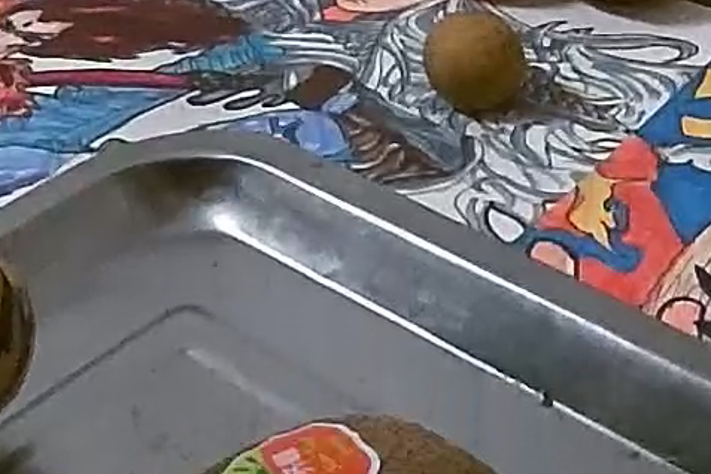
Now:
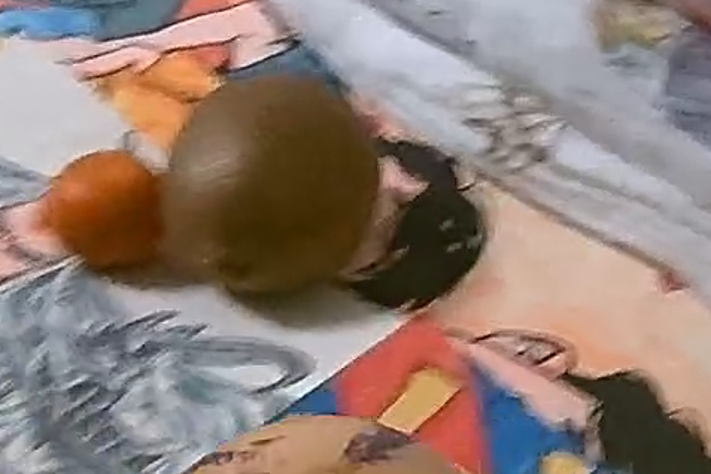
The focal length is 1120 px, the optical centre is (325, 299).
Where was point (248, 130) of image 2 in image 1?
out of view
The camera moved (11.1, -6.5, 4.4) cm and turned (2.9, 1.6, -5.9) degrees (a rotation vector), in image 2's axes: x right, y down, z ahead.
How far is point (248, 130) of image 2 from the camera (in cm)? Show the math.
Match in image 1: out of view, so can't triangulate
Depth by eye: about 28.4 cm
